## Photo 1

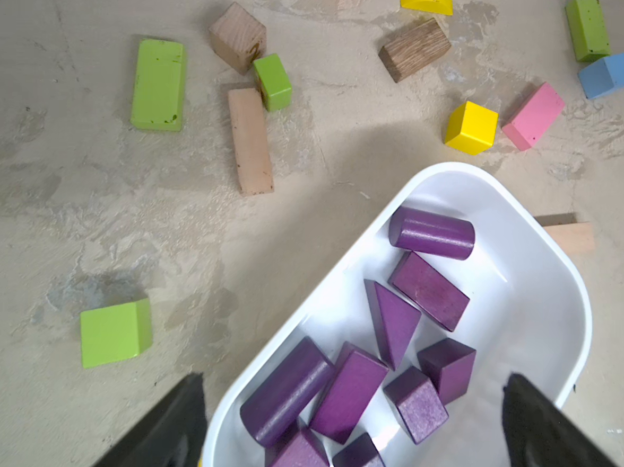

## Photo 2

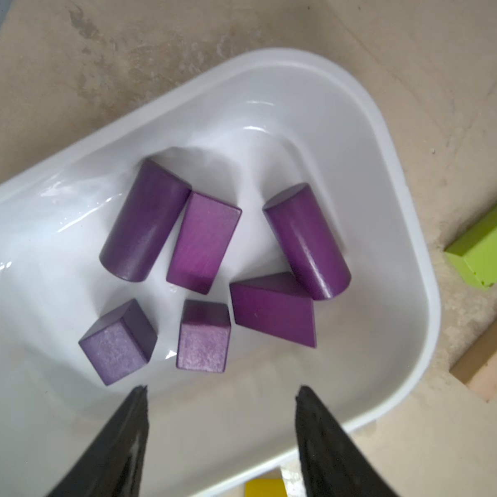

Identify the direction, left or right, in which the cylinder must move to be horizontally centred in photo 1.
left
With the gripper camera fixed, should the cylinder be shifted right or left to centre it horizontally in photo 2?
right
